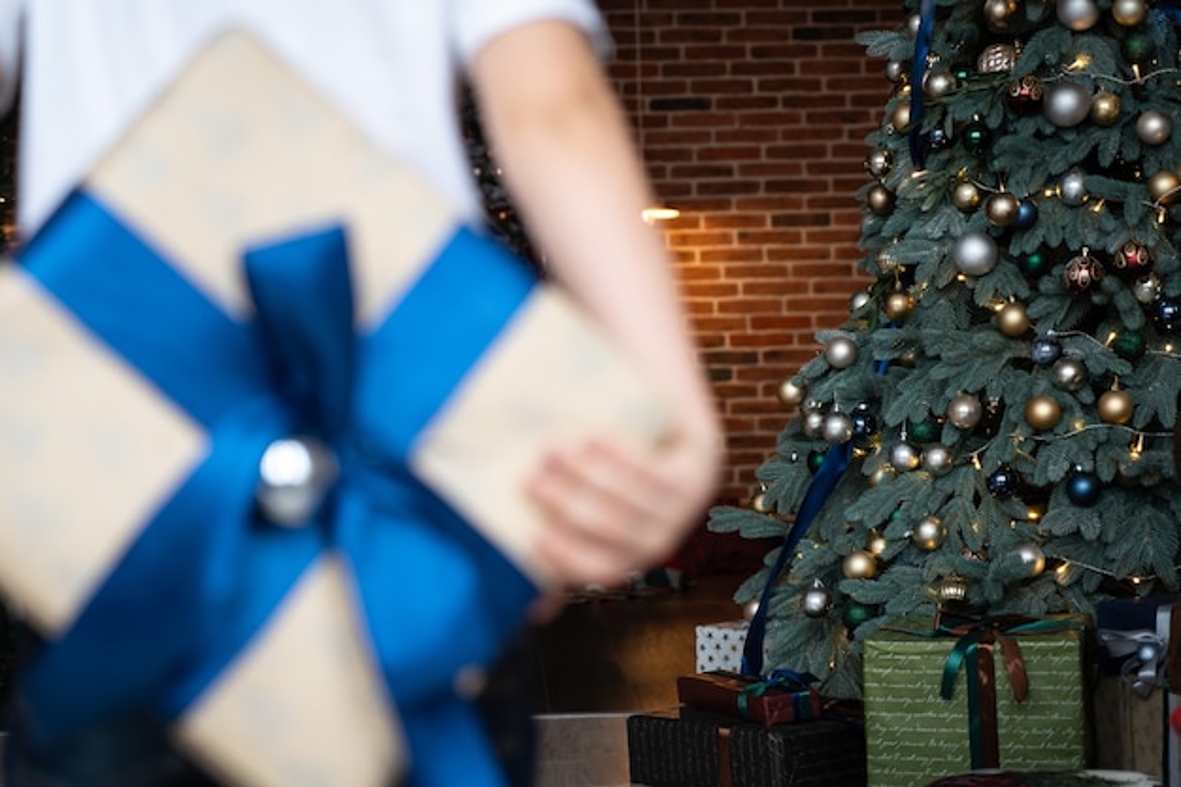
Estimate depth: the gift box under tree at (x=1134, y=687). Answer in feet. It's roughly 13 ft from the lens.
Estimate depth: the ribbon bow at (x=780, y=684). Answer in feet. It's roughly 14 ft from the lens.
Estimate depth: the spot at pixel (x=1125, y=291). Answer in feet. It's roughly 14 ft from the lens.
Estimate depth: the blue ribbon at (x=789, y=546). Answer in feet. It's roughly 15 ft from the lens.
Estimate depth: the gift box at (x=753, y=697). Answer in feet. It's roughly 14 ft from the lens.
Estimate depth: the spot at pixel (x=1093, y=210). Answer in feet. It's roughly 14 ft from the lens.
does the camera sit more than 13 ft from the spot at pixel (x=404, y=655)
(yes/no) No
